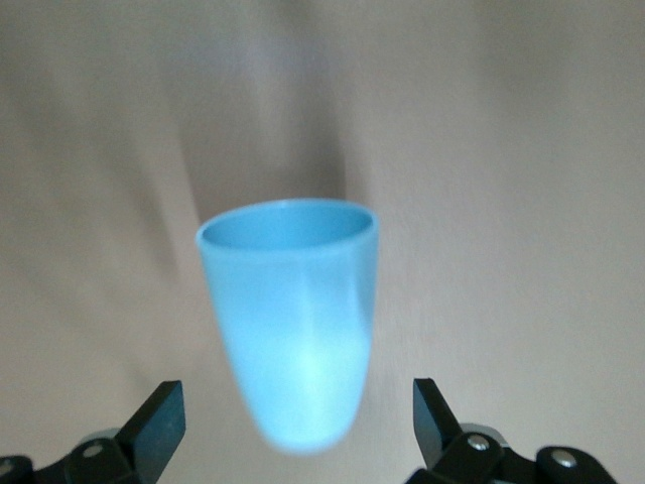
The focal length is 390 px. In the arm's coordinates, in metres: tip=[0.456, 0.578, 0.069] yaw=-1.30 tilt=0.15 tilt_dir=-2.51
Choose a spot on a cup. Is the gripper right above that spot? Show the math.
Cup: pixel (287, 333)
Where the gripper would land: (299, 385)
Offset right in the picture ≈ -0.004 m
Offset up in the picture ≈ 0.031 m
Picture right, in the arm's axes = (cos(yaw), sin(yaw)) = (cos(-1.30), sin(-1.30)) = (0.267, -0.964)
Picture up, in the arm's axes = (-sin(yaw), cos(yaw)) = (0.964, 0.267)
Move = offset right × picture right + offset up × picture up = -0.004 × (0.267, -0.964) + 0.031 × (0.964, 0.267) = (0.029, 0.012) m
Goal = tip + move = (0.456, 0.578) + (0.029, 0.012) = (0.485, 0.590) m
Length of the move = √(0.029² + 0.012²) = 0.031 m
Lined up (within 0.02 m)? 0.031 ≥ 0.02, so no
